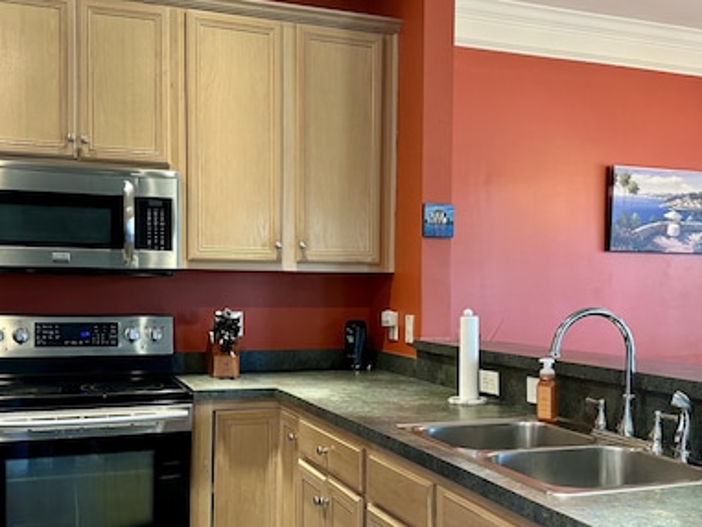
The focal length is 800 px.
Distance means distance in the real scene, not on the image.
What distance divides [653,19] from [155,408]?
10.9 feet

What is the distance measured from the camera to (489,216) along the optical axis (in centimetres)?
416

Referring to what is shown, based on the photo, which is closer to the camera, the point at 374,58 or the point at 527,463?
the point at 527,463

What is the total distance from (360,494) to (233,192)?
1517 mm

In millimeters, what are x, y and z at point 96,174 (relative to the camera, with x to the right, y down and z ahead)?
(-963, -336, 3113)

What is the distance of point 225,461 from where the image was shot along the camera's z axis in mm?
3017

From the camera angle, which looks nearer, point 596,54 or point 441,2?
point 441,2

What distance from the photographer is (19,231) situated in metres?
3.01

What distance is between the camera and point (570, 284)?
169 inches

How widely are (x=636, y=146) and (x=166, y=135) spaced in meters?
2.62

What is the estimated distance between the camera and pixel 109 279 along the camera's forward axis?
11.3 feet

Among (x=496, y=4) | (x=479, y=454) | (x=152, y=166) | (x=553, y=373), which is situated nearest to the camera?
(x=479, y=454)

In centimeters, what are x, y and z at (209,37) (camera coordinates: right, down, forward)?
(-57, -91, 332)

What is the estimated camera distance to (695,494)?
1.46m

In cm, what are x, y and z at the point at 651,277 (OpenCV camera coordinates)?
(170, 8, 449)

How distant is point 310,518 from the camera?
2.70m

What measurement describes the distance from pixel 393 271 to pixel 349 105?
2.42ft

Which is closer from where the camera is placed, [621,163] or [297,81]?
[297,81]

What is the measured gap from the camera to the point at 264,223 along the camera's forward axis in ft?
11.1

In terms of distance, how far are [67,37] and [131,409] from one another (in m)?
1.43

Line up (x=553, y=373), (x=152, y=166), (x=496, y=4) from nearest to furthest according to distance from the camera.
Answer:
1. (x=553, y=373)
2. (x=152, y=166)
3. (x=496, y=4)

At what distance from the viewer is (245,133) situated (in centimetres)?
337

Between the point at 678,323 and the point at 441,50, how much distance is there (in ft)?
7.57
